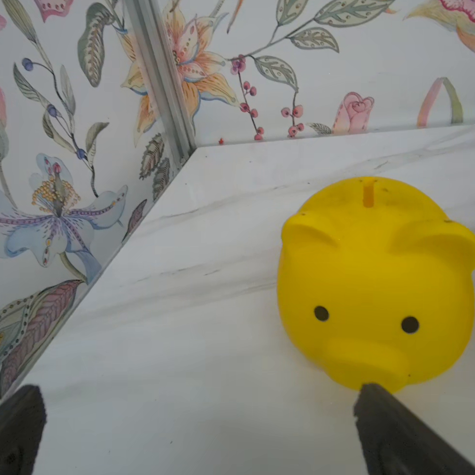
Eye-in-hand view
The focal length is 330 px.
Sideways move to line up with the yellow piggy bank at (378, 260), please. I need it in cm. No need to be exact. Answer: 8 right
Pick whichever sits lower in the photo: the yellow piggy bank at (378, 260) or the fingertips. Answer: The fingertips
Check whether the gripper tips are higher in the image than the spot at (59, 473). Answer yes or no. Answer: Yes
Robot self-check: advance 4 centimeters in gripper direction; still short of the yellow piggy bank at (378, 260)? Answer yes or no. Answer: Yes
